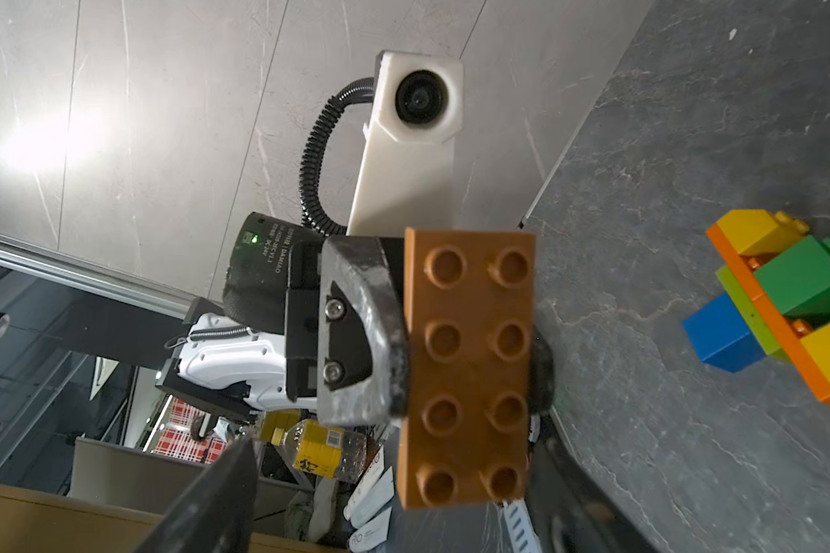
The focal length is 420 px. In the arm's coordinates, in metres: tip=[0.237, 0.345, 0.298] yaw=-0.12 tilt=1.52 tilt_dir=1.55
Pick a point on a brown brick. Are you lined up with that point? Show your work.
Brown brick: at (469, 365)
Spot straight below the gripper: (431, 469)
Error right in the picture ≈ 0.019 m
Error up in the picture ≈ 0.014 m
Picture right, in the arm's axes = (cos(yaw), sin(yaw)) = (cos(-0.12), sin(-0.12)) = (0.993, -0.120)
Picture up, in the arm's axes = (-sin(yaw), cos(yaw)) = (0.120, 0.993)
Move = error right · picture right + error up · picture up = 0.019 · (0.993, -0.120) + 0.014 · (0.120, 0.993) = (0.021, 0.012) m
New position = tip + move = (0.237, 0.345) + (0.021, 0.012) = (0.258, 0.357) m
Distance to move = √(0.021² + 0.012²) = 0.024 m
Lined up (within 0.02 m)? 0.024 ≥ 0.02, so no
